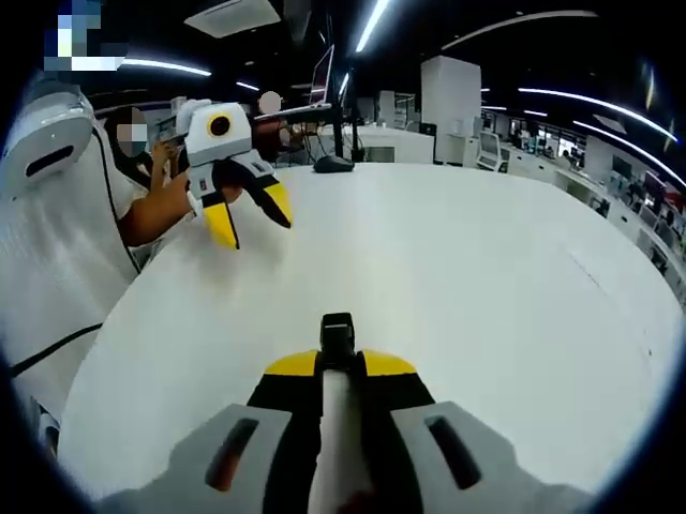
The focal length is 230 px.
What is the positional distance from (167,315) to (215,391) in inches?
3.71

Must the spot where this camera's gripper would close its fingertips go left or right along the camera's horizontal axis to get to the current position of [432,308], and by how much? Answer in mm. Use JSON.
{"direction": "right", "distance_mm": 55}

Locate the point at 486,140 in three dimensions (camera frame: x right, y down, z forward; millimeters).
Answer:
(2030, -1651, 2404)

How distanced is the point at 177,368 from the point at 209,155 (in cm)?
20.1

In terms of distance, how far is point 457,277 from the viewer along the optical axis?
181 mm

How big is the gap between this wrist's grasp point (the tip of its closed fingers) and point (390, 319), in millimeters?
34

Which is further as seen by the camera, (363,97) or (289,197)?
(363,97)

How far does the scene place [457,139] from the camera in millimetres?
3436

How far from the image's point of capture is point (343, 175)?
0.481 m

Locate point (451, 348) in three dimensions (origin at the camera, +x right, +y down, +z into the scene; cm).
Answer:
(7.0, 5.9, 12.5)

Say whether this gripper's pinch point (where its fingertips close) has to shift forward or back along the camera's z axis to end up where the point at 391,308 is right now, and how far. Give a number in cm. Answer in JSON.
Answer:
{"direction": "forward", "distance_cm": 3.1}

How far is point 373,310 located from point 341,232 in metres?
0.120

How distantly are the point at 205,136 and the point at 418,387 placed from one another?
0.262m

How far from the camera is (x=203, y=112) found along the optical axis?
0.544ft

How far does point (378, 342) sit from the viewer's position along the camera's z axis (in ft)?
0.446

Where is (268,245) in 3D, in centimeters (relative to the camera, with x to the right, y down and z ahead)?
(-8.2, -1.3, 24.0)

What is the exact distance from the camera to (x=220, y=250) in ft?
0.774

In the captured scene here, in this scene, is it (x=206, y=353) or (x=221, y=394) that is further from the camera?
(x=206, y=353)

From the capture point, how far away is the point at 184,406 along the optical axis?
8.9 centimetres

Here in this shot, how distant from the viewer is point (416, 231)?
0.827ft

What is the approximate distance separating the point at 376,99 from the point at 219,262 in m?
5.914

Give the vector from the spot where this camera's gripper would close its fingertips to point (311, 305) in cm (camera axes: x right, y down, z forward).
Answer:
(-3.5, -1.9, 3.8)

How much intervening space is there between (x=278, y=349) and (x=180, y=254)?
199mm

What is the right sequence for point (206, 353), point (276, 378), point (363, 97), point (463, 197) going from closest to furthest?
point (276, 378) < point (206, 353) < point (463, 197) < point (363, 97)

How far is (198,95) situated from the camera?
11.827 ft

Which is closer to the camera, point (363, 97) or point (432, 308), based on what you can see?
point (432, 308)

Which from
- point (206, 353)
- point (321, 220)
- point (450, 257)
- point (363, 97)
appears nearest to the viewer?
point (206, 353)
